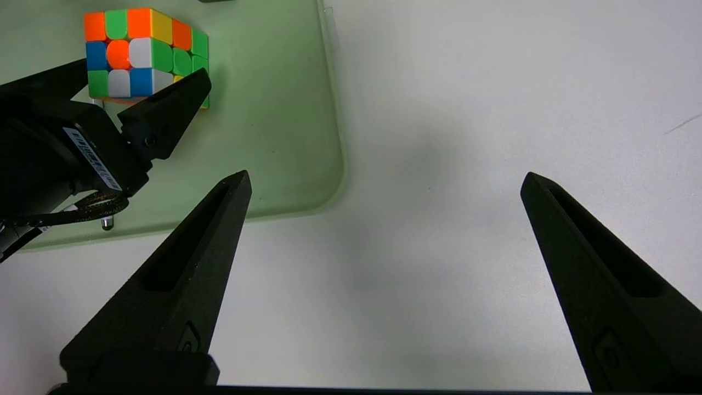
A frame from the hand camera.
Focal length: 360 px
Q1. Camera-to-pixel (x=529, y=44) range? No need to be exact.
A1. Looks like 0.22m.

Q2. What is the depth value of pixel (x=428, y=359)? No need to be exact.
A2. It's about 0.26m away.

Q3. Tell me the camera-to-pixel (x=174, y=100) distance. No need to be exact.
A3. Roughly 0.22m from the viewpoint.

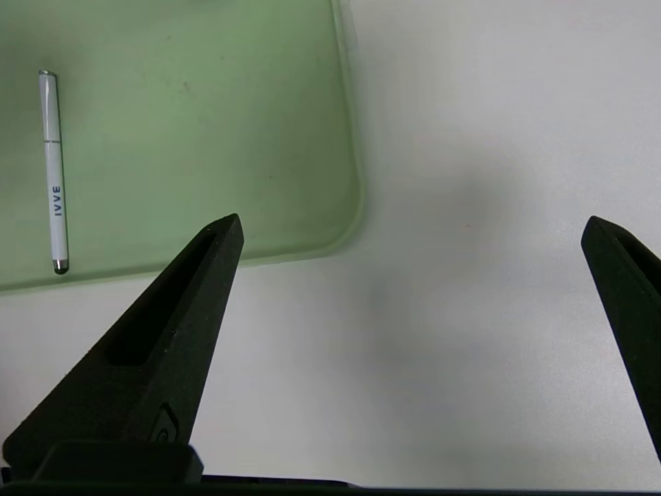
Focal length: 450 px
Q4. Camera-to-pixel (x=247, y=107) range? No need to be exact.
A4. Looks like 0.28m.

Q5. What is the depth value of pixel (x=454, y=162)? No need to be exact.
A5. It's about 0.24m away.

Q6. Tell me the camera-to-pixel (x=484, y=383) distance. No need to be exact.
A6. Roughly 0.24m from the viewpoint.

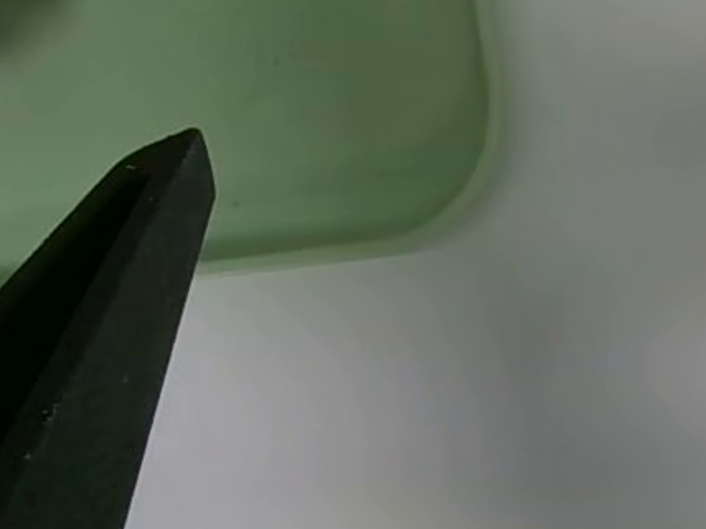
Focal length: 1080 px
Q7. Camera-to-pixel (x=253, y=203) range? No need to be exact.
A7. Looks like 0.28m.

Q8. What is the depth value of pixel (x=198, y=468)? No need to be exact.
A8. It's about 0.30m away.

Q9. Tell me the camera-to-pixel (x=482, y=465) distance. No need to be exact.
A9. Roughly 0.26m from the viewpoint.

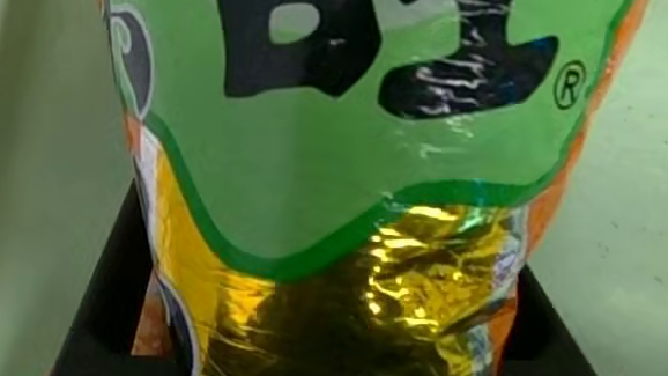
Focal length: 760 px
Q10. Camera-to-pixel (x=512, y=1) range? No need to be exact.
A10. Looks like 0.06m.

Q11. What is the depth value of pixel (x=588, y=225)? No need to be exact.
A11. It's about 0.15m away.

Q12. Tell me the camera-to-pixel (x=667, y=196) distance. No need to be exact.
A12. Roughly 0.14m from the viewpoint.

